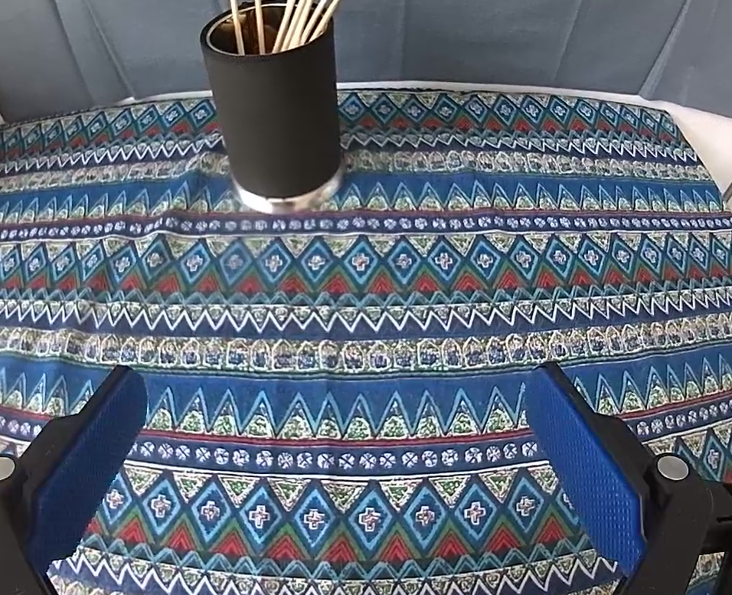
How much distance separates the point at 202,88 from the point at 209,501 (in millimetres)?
466

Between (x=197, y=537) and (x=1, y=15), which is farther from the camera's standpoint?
(x=1, y=15)

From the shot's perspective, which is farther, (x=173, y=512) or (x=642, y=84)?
(x=642, y=84)

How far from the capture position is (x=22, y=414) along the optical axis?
1.030ft

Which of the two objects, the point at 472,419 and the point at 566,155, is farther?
the point at 566,155

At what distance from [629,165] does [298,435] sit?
1.519 ft

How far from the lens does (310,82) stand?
1.089 ft

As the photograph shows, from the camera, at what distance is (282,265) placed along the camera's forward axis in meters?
0.401

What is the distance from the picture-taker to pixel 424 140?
1.582ft

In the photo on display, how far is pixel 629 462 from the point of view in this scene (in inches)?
2.95

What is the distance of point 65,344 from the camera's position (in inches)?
13.57

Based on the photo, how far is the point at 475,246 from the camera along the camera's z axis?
16.33 inches

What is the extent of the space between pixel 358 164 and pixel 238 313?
7.79 inches

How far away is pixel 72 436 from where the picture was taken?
0.079 m

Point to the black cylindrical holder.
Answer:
(274,119)

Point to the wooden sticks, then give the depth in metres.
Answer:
[289, 8], 0.341 metres

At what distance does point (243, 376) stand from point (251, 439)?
0.051 meters

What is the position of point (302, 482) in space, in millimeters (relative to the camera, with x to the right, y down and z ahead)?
(-42, 130, 308)

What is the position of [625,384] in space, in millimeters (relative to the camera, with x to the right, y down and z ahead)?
(216, 77, 346)
